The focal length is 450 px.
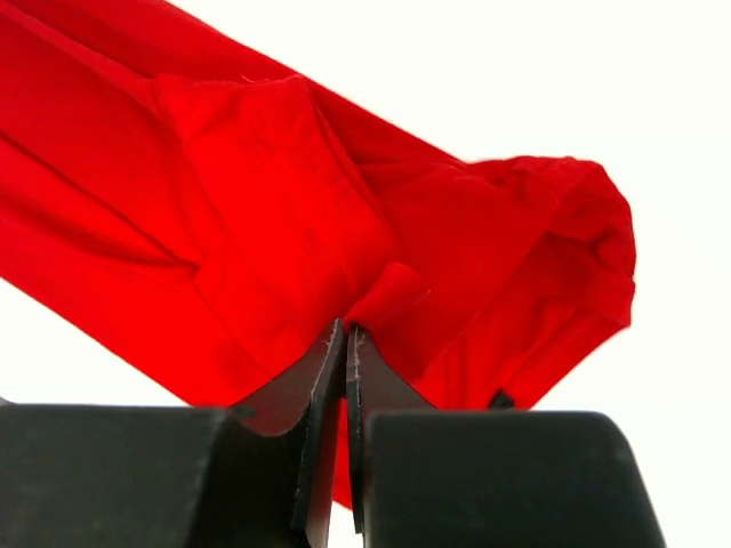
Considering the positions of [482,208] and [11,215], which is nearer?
[482,208]

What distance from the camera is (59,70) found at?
0.276 metres

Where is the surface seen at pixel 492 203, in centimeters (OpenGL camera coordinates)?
(6.3, 3.8, -22.1)

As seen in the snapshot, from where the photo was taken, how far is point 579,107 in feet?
0.738

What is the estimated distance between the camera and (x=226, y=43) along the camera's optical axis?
25.3cm

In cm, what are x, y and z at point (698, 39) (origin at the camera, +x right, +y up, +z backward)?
(15.5, 11.3, -20.7)

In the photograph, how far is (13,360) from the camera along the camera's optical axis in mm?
363

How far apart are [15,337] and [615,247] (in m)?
0.436

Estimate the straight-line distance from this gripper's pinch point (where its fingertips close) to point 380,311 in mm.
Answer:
15

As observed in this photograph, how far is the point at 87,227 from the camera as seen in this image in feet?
0.993

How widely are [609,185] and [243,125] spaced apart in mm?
186

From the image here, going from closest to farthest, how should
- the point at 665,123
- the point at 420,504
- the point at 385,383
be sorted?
the point at 420,504
the point at 385,383
the point at 665,123

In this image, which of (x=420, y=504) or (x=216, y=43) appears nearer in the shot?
(x=420, y=504)

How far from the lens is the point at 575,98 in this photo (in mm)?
225

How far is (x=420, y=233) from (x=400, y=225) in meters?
0.012

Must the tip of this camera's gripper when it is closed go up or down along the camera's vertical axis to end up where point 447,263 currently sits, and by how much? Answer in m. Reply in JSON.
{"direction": "up", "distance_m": 0.025}

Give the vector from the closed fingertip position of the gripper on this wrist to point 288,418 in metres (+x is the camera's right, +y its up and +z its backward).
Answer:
(-0.006, -0.005, 0.079)

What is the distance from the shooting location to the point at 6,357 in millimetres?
365

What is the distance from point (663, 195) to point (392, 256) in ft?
0.466

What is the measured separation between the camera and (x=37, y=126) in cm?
29.0

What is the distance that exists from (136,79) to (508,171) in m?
0.218

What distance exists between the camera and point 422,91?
0.790 ft

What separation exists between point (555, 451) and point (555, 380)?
9.94 inches

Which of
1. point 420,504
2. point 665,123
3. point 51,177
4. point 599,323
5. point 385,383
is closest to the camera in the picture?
point 420,504

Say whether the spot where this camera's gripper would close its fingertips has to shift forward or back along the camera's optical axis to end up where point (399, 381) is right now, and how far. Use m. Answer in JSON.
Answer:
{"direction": "back", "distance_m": 0.058}

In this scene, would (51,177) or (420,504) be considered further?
(51,177)

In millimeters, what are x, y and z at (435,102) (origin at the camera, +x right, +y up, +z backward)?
(38, 96, -240)
